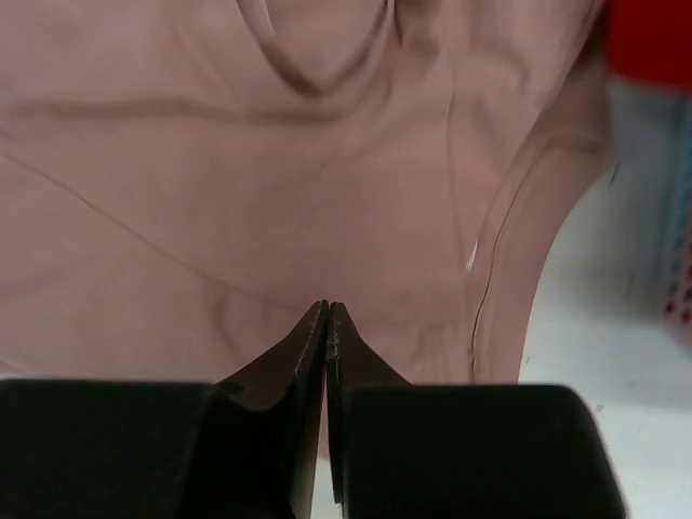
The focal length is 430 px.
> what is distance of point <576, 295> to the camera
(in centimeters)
21.9 centimeters or so.
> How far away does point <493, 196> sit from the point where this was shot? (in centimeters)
Its depth is about 20.8 centimeters.
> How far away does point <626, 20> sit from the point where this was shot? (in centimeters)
Point <626, 20> sits about 14.3 centimeters away.
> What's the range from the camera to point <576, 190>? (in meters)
It's about 0.210 meters away.
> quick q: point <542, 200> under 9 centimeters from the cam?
nope
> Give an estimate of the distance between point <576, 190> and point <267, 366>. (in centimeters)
That's roughly 18.8 centimeters.
